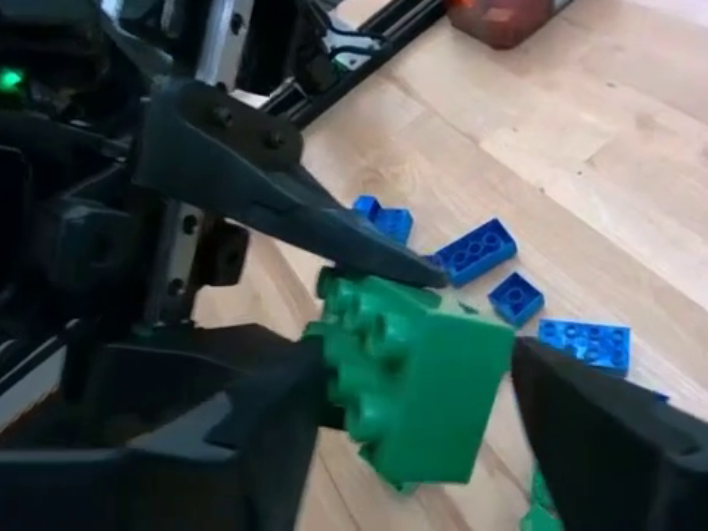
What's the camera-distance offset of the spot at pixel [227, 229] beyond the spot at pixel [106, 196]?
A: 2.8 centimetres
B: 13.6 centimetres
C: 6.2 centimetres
A: 2.8 centimetres
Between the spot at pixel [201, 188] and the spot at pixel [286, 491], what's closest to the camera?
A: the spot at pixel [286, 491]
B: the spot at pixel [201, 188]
A: the spot at pixel [286, 491]
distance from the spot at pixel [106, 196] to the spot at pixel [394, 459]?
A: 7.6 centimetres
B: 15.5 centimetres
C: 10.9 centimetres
C: 10.9 centimetres
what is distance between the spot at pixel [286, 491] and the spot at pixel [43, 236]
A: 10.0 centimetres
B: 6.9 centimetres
A: 10.0 centimetres
